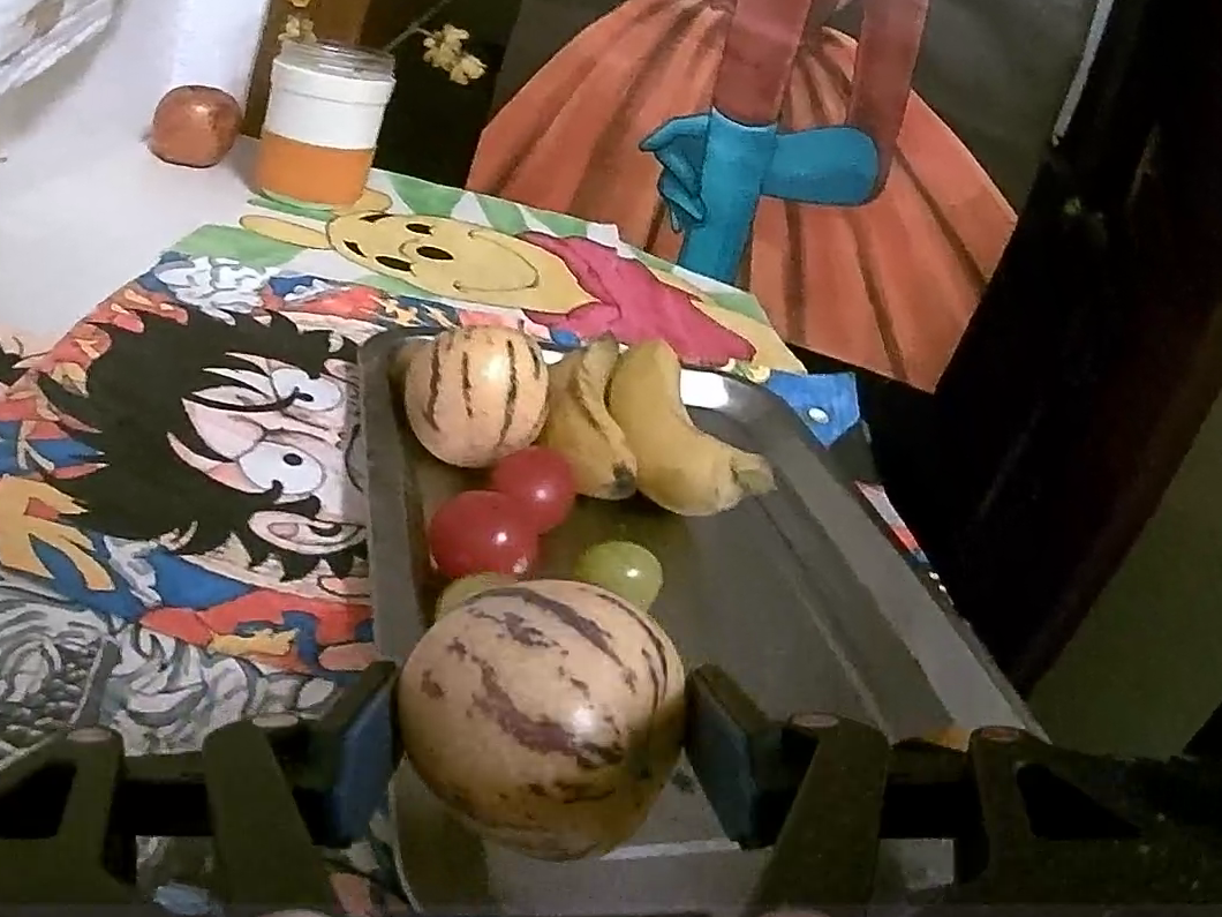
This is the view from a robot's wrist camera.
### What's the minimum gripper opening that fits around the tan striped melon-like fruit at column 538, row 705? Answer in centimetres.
Looks like 4.8 centimetres.

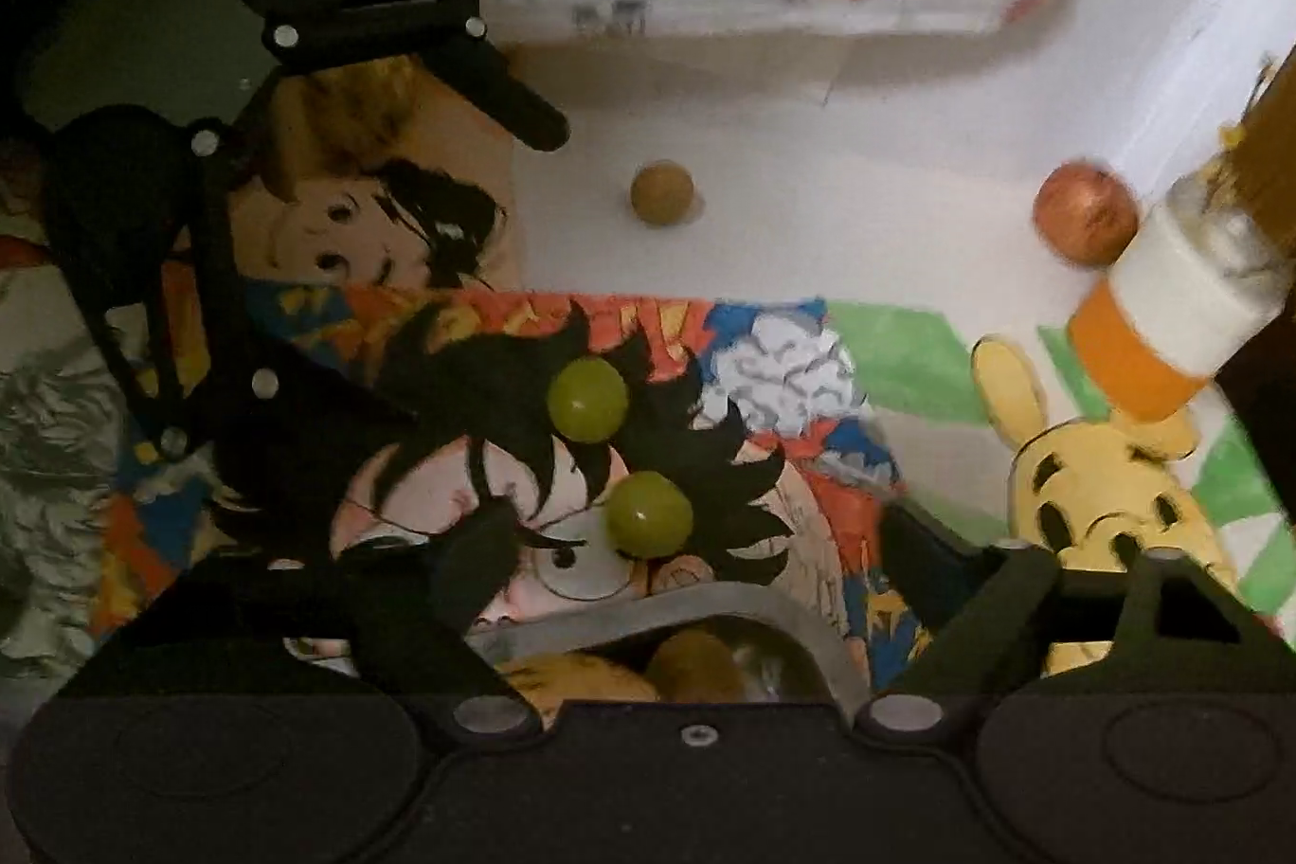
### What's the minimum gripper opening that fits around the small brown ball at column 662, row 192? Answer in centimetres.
Looks like 2.7 centimetres.

